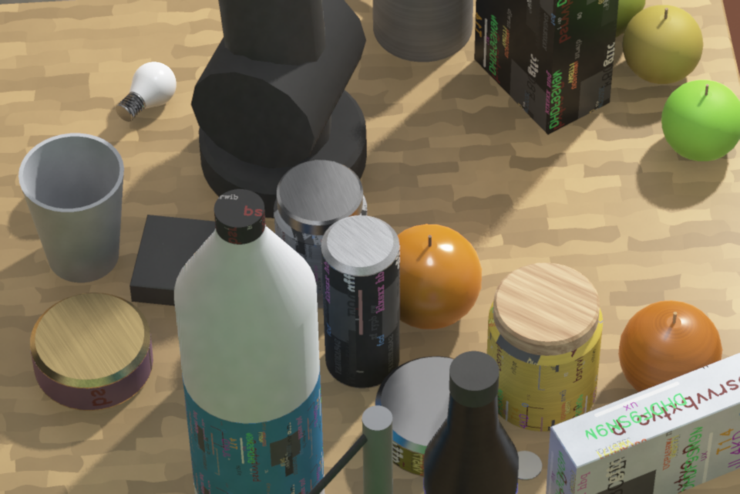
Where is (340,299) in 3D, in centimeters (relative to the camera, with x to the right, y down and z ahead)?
(-2.0, 3.6, 179.1)

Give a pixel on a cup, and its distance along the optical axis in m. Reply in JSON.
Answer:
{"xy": [75, 203], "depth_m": 1.943}

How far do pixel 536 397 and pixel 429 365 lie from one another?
8.1 centimetres

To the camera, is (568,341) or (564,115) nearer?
(568,341)

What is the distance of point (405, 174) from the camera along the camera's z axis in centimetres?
199.6

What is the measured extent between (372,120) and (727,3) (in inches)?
53.46

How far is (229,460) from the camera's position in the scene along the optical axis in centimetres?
169.2

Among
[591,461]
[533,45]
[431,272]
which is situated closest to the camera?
[591,461]

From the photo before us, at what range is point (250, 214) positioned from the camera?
61.50 inches

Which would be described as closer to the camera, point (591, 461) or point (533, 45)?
point (591, 461)

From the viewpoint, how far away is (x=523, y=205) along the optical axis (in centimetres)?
197.5

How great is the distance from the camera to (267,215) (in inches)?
77.27

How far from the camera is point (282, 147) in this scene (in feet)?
6.273

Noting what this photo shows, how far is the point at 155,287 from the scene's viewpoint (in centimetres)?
190.2

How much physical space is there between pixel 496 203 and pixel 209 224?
21.7 cm

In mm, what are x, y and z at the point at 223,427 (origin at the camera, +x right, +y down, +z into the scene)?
(-92, 114, 1665)

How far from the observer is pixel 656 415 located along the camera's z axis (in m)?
1.748

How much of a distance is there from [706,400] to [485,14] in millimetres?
408

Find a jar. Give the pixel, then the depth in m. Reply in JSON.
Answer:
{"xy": [545, 345], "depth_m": 1.764}
